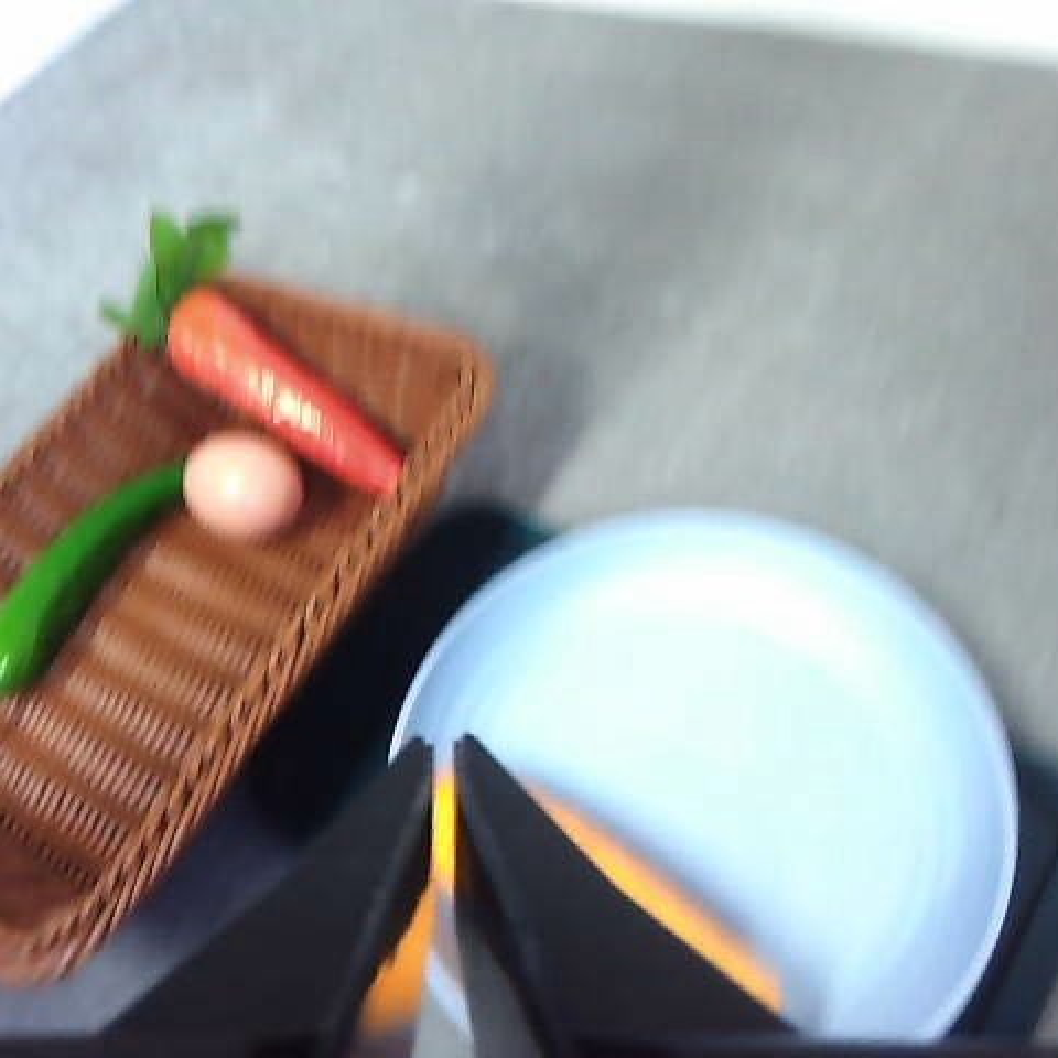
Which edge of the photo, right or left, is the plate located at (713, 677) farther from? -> left
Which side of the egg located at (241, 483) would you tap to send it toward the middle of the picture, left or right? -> left
